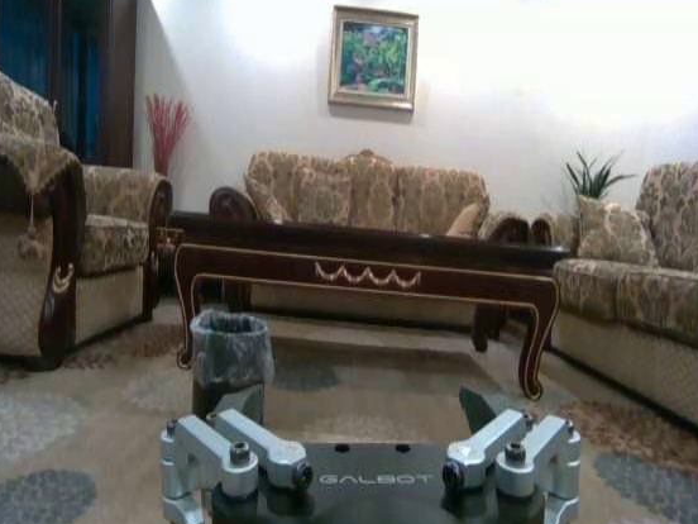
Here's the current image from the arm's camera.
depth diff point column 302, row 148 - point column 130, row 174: 4.7 ft
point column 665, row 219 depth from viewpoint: 7.9 ft
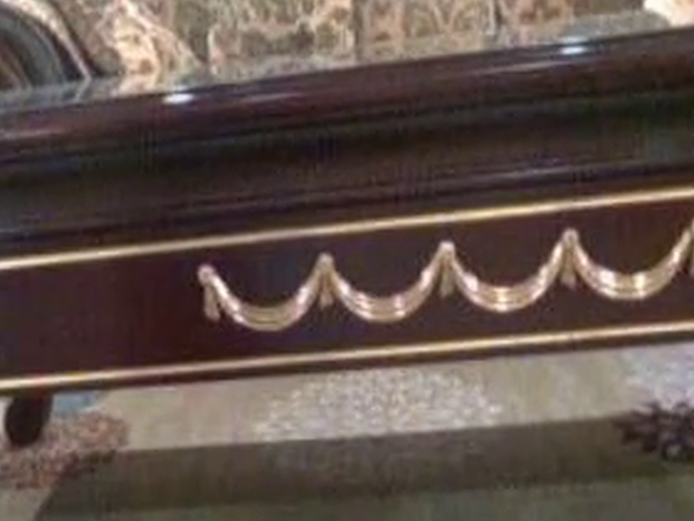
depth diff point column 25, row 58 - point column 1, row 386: 3.5 ft
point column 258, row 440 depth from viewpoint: 4.7 ft
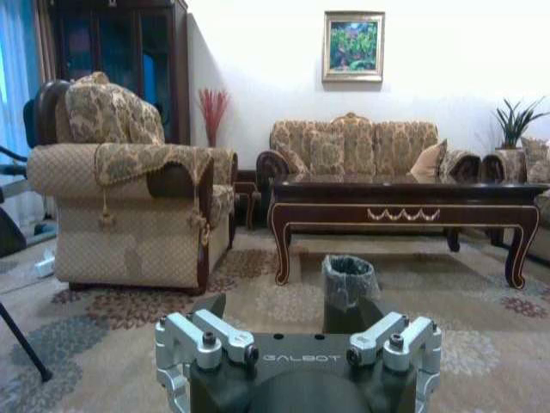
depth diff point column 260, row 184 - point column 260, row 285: 3.7 ft
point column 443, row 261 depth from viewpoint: 7.2 ft
